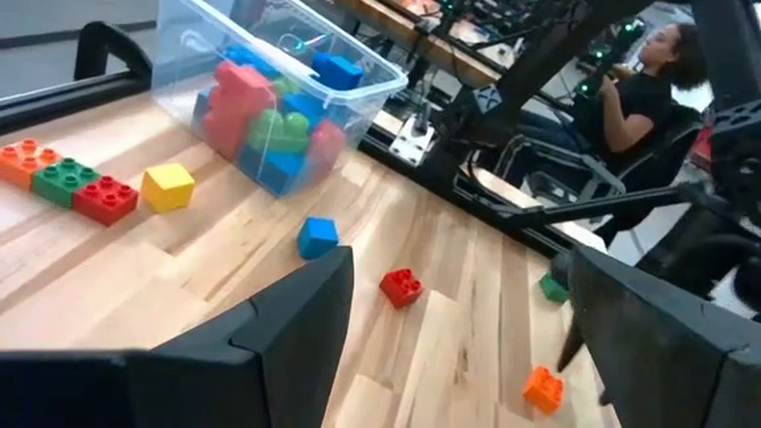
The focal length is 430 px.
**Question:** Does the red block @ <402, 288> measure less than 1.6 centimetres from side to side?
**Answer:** no

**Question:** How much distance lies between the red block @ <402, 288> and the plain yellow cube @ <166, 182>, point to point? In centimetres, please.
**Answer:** 23.8

